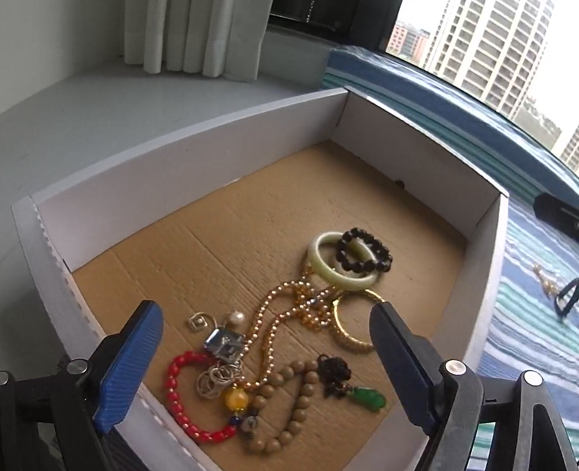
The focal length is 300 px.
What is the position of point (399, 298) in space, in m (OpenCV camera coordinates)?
(0.121, 0.069, 0.312)

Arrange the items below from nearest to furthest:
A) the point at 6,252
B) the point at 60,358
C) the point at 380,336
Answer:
the point at 380,336 < the point at 60,358 < the point at 6,252

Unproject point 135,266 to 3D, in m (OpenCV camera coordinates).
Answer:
(-0.144, 0.030, 0.257)

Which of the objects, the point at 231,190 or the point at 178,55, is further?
the point at 178,55

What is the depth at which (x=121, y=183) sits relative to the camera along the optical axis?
23.1 cm

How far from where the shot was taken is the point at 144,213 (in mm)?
274

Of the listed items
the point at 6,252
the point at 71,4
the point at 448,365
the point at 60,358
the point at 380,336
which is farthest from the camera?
the point at 71,4

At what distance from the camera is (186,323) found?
237 millimetres

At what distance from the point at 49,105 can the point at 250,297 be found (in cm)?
54.0

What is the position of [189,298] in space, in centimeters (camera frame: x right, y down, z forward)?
(-8.8, 5.6, 25.3)

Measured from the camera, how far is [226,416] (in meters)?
0.20

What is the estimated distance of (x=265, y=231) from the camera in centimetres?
32.7

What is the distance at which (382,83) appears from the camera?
598mm

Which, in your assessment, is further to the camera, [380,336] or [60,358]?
[60,358]

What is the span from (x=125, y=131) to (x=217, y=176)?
20.8 centimetres

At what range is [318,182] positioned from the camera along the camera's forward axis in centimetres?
41.0

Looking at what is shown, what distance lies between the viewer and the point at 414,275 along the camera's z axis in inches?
13.40

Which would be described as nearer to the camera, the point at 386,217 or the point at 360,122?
the point at 386,217

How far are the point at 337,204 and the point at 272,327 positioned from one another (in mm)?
197

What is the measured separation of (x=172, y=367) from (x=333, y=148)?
408mm

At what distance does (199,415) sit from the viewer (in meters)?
0.19

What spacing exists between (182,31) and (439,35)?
644mm

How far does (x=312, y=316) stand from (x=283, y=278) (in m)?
0.05
